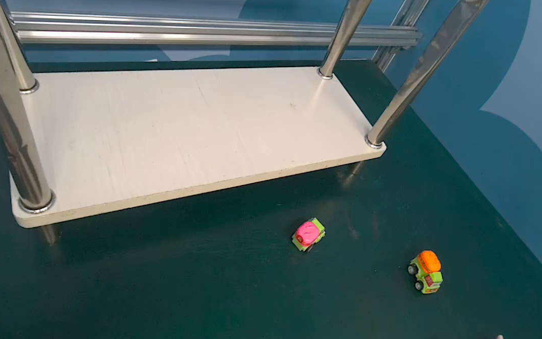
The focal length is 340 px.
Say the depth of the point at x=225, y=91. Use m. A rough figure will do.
Around 0.51 m

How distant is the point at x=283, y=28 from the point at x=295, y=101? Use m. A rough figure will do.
Around 0.16 m

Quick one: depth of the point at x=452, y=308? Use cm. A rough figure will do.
Around 49 cm

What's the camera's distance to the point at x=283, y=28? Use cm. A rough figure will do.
Around 62 cm

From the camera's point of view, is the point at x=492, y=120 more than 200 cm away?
No

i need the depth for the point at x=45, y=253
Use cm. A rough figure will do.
Around 36 cm

